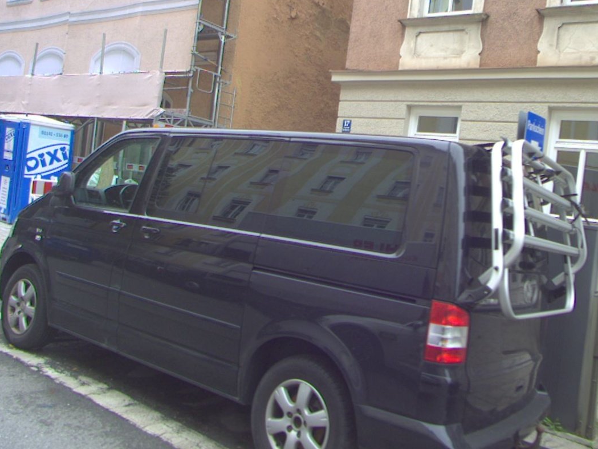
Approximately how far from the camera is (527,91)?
8822 millimetres

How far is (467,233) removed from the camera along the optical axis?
2.70 meters

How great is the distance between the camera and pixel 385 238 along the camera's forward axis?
2.84 meters

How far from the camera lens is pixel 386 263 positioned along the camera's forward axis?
2820 millimetres

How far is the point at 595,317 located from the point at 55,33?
15.6 metres

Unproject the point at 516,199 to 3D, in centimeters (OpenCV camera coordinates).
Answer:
(104, -11, 259)

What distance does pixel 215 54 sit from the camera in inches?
536

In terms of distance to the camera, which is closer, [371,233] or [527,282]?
[371,233]

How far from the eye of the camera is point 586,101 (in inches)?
324

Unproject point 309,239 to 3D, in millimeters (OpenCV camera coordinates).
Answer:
(65, 80, 3120)

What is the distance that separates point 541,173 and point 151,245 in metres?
2.66

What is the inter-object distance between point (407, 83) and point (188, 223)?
7.50m

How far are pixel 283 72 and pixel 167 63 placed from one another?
310 centimetres

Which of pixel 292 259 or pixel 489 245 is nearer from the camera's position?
pixel 489 245

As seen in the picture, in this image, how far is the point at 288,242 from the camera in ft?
10.3

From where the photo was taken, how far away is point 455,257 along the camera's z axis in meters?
2.61

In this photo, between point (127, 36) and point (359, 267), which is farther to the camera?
point (127, 36)

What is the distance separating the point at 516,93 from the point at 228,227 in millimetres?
7065

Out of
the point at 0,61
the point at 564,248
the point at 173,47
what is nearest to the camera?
the point at 564,248

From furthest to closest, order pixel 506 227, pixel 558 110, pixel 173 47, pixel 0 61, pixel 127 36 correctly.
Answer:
1. pixel 0 61
2. pixel 127 36
3. pixel 173 47
4. pixel 558 110
5. pixel 506 227

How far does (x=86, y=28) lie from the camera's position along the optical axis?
14838 mm

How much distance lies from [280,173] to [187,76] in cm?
1177

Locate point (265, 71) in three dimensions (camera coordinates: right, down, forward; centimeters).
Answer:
(-81, -367, 1402)
